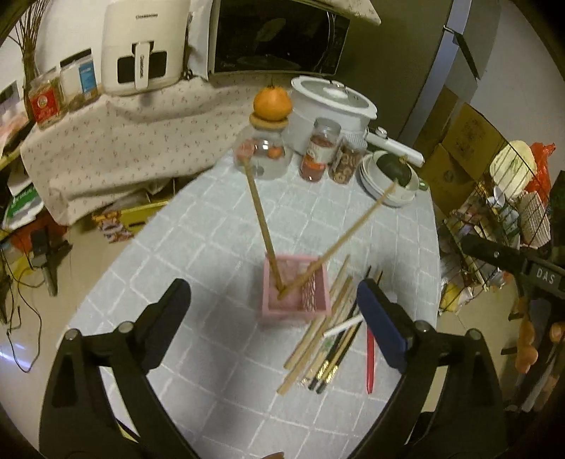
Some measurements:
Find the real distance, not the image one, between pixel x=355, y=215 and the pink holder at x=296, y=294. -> 9.6 inches.
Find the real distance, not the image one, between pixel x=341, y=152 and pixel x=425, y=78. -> 19.6 inches.
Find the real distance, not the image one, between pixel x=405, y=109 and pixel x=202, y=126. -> 28.1 inches.
